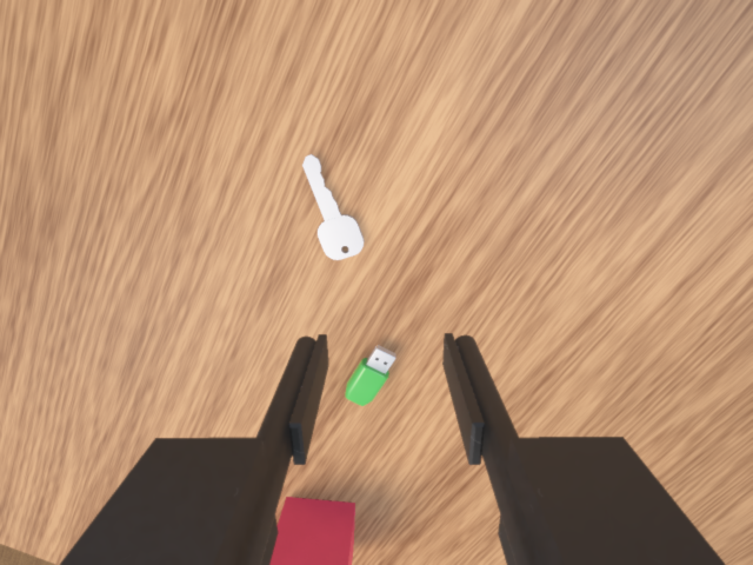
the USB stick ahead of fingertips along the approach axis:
3.7 inches.
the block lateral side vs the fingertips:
Left.
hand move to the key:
Left 0.9 inches, up 0.4 inches, forward 3.9 inches.
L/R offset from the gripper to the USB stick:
Left 0.3 inches.
